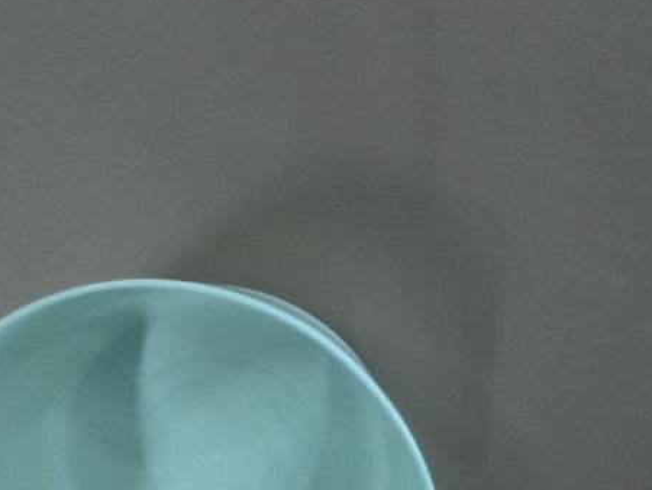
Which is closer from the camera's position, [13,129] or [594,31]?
[594,31]

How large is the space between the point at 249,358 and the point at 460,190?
0.071 metres

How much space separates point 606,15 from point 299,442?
5.33 inches

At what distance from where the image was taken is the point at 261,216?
17.7cm

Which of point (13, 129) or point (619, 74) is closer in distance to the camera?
point (619, 74)

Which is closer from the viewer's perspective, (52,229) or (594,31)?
(594,31)

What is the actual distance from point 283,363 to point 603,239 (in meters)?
0.089

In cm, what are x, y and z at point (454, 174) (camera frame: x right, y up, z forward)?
(3.2, 1.8, 16.9)

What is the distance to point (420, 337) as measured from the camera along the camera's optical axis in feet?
0.577

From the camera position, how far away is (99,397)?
187 millimetres

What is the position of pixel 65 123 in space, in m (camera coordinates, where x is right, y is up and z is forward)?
(-0.068, 0.032, 0.180)

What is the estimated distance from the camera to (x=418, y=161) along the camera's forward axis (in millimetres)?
169

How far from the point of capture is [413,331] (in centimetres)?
17.6

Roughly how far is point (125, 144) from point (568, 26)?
11.6cm

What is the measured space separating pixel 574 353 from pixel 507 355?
0.057 ft

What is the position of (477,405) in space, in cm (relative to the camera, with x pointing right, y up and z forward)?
(4.0, -4.3, 17.8)

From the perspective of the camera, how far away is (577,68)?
162 mm

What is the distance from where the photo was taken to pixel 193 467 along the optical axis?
0.623 ft

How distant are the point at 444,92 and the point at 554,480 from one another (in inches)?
4.25

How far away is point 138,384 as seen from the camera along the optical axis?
18.7cm

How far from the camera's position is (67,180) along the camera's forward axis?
0.184 meters
